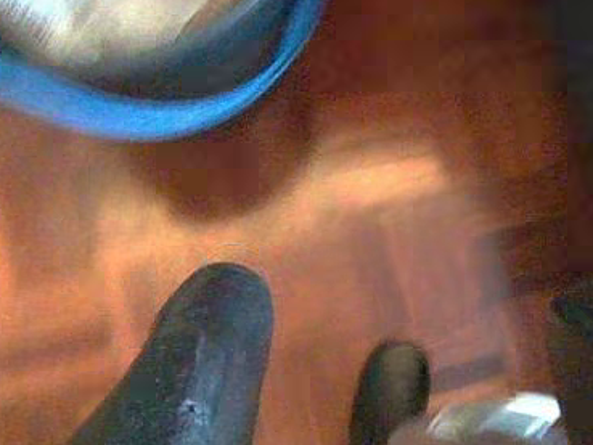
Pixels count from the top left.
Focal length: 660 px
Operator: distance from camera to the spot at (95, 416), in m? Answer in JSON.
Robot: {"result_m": 0.07}
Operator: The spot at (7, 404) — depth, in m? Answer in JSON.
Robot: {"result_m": 0.66}
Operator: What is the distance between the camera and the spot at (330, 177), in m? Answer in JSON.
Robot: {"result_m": 0.68}
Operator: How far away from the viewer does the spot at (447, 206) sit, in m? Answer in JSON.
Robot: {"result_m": 0.67}
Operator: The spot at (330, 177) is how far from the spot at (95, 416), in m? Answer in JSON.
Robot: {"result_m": 0.62}
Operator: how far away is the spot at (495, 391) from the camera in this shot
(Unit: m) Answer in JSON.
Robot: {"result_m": 0.64}
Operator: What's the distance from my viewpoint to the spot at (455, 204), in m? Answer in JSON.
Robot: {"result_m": 0.67}
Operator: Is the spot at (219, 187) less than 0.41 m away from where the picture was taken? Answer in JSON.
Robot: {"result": false}
